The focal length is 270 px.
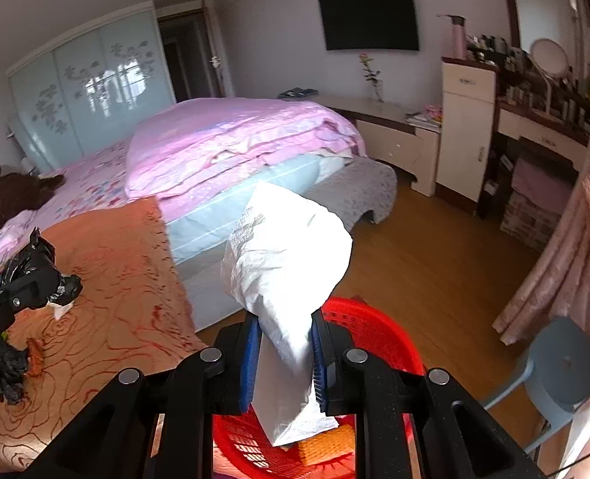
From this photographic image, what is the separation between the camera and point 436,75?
129.1 centimetres

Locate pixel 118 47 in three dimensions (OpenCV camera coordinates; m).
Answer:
(-2.258, -2.515, 2.226)

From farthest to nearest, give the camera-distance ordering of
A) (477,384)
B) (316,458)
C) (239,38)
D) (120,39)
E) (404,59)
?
(239,38) → (120,39) → (404,59) → (477,384) → (316,458)

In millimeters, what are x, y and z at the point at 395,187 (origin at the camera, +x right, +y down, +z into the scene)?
(463, -240, 1162)

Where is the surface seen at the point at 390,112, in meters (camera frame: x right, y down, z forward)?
(0.620, -0.814, 1.511)

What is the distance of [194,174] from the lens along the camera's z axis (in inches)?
30.35

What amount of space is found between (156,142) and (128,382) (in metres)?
1.008

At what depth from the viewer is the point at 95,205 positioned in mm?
830

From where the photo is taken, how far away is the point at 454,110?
101.1 centimetres

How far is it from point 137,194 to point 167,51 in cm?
359.2

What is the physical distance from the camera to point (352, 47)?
164.5 cm

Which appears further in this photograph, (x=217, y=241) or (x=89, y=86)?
(x=89, y=86)

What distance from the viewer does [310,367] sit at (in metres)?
0.092

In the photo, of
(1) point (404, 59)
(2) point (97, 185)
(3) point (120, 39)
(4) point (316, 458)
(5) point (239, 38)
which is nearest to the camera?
(4) point (316, 458)

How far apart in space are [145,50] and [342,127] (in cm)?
329.2

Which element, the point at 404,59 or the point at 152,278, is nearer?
the point at 152,278

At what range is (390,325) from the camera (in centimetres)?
24.9

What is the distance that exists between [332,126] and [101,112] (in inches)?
131.66

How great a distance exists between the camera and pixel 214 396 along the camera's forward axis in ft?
0.208

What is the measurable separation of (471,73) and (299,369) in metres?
1.327

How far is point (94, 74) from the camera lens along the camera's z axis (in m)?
2.238

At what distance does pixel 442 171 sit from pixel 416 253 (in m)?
0.550
